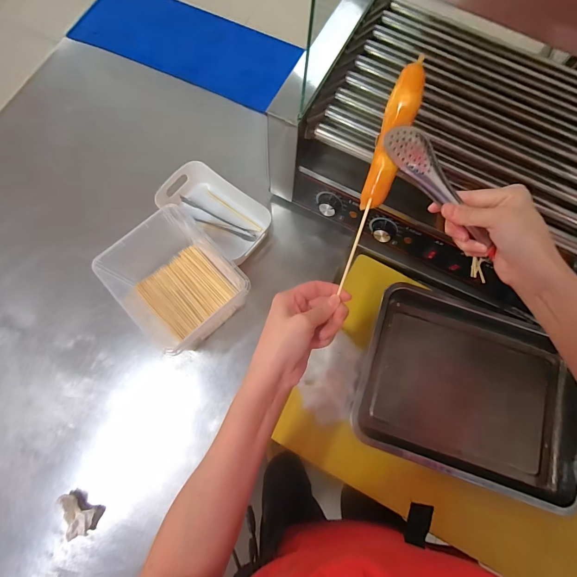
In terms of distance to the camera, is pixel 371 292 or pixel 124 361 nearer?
pixel 124 361

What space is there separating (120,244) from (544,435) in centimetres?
80.1

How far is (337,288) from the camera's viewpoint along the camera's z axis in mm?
328

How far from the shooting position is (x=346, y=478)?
1.782ft

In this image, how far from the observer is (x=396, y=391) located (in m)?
0.584

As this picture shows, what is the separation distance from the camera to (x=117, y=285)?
521 millimetres

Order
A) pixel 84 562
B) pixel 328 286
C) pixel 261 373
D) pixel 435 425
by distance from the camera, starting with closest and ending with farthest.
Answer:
pixel 261 373
pixel 328 286
pixel 84 562
pixel 435 425

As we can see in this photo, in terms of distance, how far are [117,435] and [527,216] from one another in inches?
25.03

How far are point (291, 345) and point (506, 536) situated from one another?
53.7 cm

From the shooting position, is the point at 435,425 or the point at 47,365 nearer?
the point at 47,365

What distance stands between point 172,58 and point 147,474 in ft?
2.807

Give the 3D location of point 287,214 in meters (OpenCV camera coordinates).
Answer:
(-0.001, -0.151, 0.661)

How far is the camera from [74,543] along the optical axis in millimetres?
483

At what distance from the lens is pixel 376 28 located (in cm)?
55.1

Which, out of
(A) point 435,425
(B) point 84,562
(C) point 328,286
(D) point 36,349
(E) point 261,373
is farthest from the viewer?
(A) point 435,425

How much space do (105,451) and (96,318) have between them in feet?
0.732

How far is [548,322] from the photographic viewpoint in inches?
12.05

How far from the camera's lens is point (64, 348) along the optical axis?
55.3 cm

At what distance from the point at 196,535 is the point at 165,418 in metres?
0.308

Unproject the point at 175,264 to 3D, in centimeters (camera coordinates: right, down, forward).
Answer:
(-21.1, -4.5, 60.4)

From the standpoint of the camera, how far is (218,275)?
1.962ft

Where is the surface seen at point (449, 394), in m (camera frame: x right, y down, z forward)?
(0.326, 0.215, 0.658)

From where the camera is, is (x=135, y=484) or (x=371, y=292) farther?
(x=371, y=292)
